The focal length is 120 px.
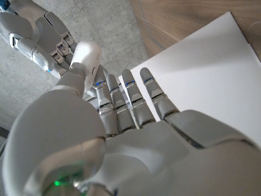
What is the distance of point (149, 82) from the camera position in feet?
0.443

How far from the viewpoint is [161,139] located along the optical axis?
66 mm

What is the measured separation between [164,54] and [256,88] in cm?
14.1

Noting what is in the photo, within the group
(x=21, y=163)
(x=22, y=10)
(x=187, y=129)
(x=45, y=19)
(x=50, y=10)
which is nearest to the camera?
(x=21, y=163)

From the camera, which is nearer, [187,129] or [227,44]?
[187,129]

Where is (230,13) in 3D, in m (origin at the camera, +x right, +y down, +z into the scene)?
(0.149, -0.118, 0.208)

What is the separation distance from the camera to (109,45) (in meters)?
0.877

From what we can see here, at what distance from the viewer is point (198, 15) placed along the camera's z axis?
27.7 centimetres

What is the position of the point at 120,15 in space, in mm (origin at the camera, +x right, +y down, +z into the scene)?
(-71, -489, 793)

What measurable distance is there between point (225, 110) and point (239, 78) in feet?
0.159

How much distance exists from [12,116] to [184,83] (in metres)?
1.427

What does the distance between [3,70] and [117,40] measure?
85.0 cm

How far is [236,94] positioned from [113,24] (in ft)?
2.617

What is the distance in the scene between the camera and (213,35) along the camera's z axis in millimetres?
214

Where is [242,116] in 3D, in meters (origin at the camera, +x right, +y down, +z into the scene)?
(0.168, 0.027, 0.208)

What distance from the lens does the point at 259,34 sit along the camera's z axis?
18.8 cm

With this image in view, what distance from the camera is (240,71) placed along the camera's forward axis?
0.208 m

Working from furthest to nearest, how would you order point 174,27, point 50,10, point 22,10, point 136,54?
point 136,54 → point 50,10 → point 174,27 → point 22,10

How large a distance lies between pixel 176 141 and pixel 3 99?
1363 mm

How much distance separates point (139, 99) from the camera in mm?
122

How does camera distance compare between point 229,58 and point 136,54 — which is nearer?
point 229,58

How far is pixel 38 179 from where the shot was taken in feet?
0.130

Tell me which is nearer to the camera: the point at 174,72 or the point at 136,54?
the point at 174,72
